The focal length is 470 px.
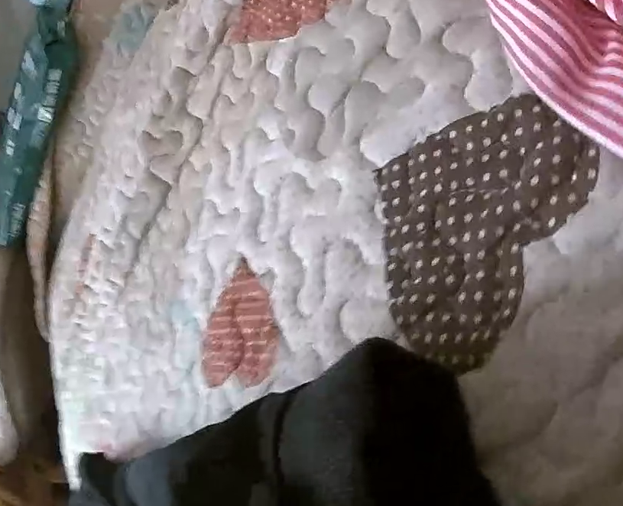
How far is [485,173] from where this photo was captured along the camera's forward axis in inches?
4.86

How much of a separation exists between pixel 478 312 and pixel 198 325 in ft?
0.516

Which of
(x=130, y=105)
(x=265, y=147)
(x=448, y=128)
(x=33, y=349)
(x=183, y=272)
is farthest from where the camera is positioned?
(x=33, y=349)

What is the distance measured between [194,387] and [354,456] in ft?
0.497

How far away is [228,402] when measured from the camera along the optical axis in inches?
8.03

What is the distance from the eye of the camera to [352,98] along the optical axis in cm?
17.2

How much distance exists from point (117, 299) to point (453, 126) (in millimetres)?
282

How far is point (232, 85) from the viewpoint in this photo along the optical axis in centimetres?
24.0

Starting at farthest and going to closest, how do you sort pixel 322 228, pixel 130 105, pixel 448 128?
pixel 130 105 → pixel 322 228 → pixel 448 128

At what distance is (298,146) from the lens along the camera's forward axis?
0.194 meters

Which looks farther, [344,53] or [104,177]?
[104,177]

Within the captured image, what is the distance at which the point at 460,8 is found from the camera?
0.136m

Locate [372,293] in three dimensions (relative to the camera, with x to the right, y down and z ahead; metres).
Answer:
(0.020, 0.013, 0.150)

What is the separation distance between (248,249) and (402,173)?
89 millimetres

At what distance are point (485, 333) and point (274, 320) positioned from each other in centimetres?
9.4

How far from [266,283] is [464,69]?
116 millimetres

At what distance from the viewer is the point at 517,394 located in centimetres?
10.5

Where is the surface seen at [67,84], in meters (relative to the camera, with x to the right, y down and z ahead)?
(-0.266, -0.208, 0.460)

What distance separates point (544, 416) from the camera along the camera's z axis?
0.098 meters

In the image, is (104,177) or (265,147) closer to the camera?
(265,147)

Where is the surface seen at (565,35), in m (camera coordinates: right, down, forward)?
(0.062, -0.060, 0.099)

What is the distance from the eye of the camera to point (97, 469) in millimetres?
257

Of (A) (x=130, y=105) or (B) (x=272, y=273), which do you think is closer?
(B) (x=272, y=273)
